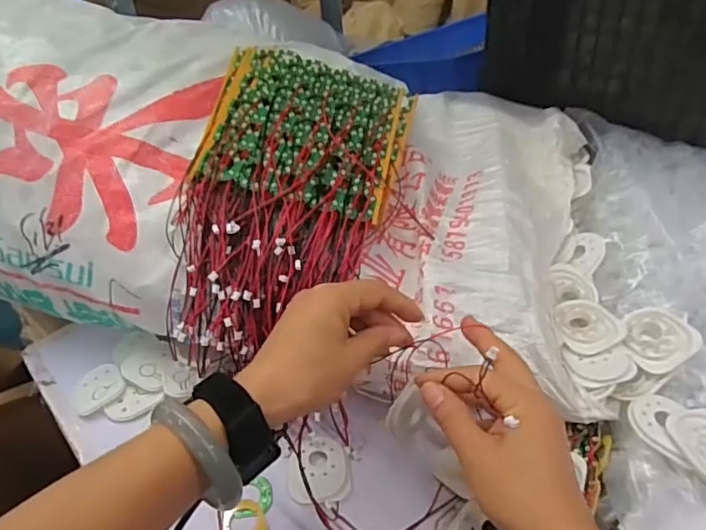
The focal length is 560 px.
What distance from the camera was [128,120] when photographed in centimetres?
51.1

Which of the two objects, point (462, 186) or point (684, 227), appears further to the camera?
point (462, 186)

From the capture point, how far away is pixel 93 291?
1.614 ft

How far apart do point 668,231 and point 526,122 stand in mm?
220

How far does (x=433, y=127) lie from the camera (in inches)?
26.10

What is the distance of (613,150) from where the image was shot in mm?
598

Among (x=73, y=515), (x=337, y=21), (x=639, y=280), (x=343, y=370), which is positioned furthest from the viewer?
(x=337, y=21)

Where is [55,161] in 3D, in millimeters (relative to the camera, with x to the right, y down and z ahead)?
(-273, -95, 490)

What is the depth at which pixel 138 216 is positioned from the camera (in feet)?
1.590

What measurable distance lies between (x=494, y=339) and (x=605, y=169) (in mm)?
289

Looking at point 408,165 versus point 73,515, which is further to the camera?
point 408,165

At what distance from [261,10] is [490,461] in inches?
27.25

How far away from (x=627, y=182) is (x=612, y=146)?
7.1 cm

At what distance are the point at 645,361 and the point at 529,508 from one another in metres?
0.212

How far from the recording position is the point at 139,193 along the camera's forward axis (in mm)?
490

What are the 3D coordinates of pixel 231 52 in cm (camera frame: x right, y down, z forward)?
(-12.8, -22.5, 57.9)

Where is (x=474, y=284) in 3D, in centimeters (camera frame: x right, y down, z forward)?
(10.1, 1.6, 47.0)

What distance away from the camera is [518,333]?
0.455 m

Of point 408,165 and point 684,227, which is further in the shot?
point 408,165

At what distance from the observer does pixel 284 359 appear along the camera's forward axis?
33.0cm

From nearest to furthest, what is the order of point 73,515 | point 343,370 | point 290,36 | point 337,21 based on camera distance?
point 73,515
point 343,370
point 290,36
point 337,21

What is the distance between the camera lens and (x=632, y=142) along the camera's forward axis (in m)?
0.600

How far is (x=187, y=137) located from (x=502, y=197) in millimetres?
304
